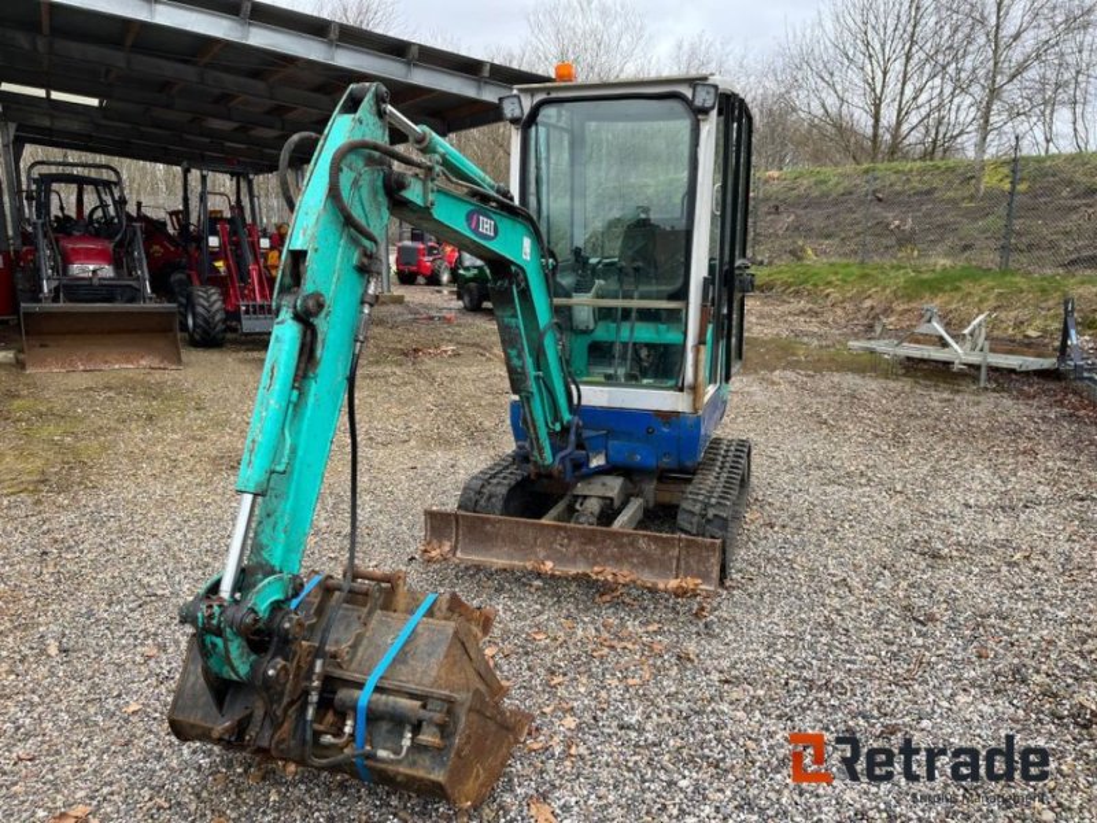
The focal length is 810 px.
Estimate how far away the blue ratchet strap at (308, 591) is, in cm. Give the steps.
Endpoints: (321, 573), (290, 608)
Real size ≈ 15.0 cm
Size in the image = √((321 − 290)² + (608 − 573)²) = 47 px
Distance = focal length × real size / size in the image = 810 × 15.0 / 47 = 258.5 cm
